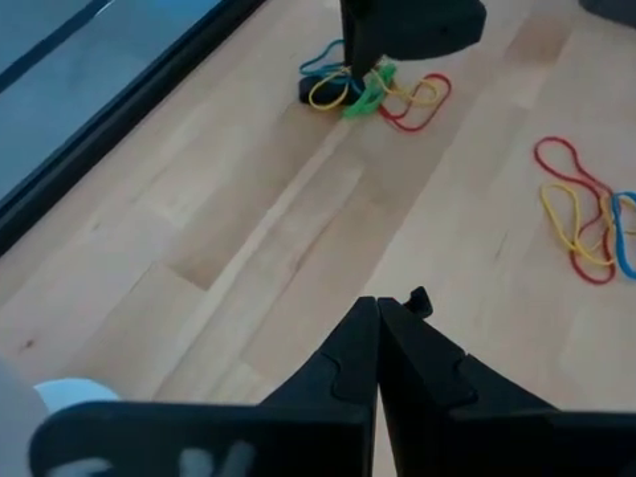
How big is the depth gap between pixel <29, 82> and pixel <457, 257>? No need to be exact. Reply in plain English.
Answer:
Depth-wise, pixel <29, 82> exceeds pixel <457, 257> by 123cm.
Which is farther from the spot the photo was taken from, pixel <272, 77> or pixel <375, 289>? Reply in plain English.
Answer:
Ranking pixel <272, 77> and pixel <375, 289> by depth, the farther comes out as pixel <272, 77>.
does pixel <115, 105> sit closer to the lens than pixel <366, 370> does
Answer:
no
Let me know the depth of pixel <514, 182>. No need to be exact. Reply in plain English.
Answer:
The distance from the camera to pixel <514, 182> is 35cm.
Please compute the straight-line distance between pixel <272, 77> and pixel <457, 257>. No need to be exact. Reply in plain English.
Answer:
The straight-line distance between pixel <272, 77> and pixel <457, 257> is 23cm.
